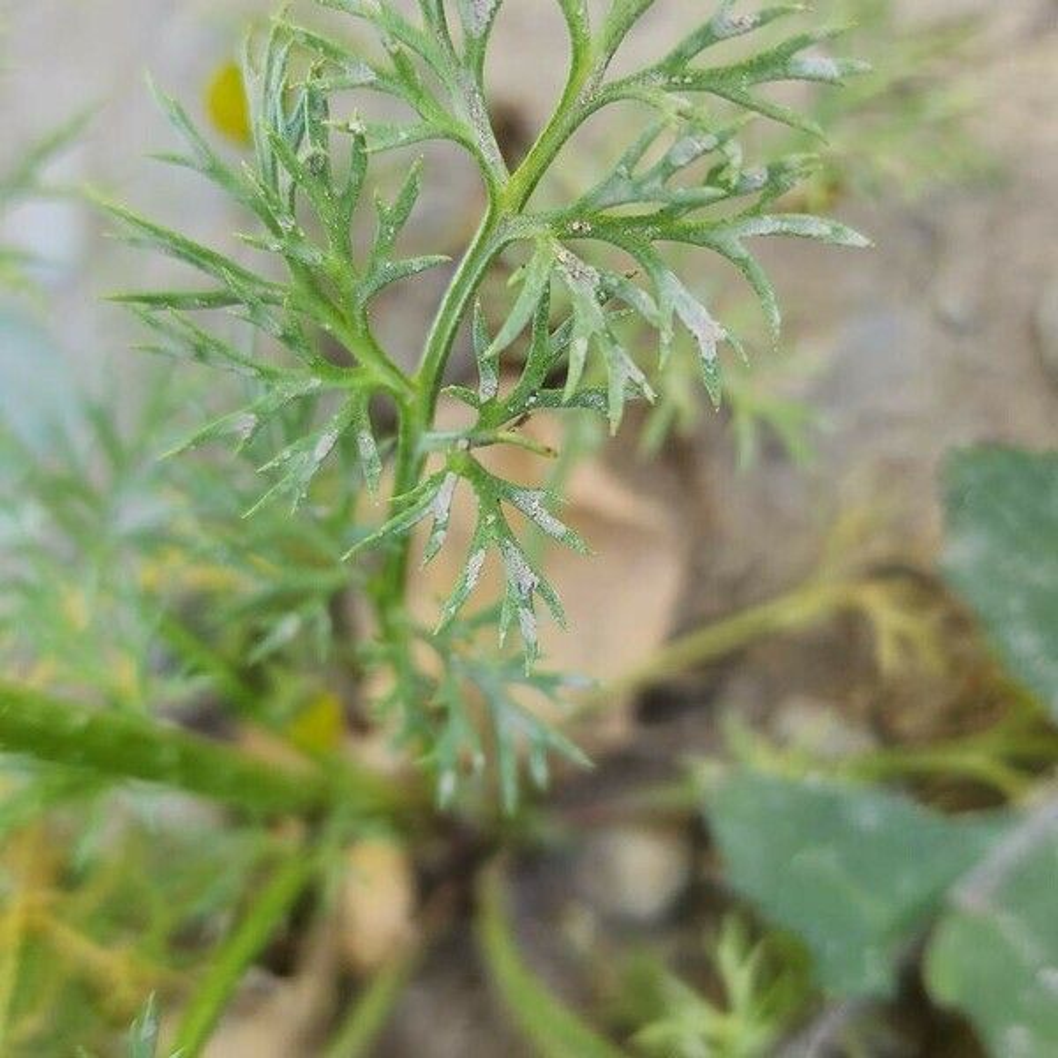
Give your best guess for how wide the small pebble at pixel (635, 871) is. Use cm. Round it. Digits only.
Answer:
1
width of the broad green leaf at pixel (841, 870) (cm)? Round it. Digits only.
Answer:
3
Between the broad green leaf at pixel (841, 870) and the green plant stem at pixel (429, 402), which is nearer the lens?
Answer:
green plant stem
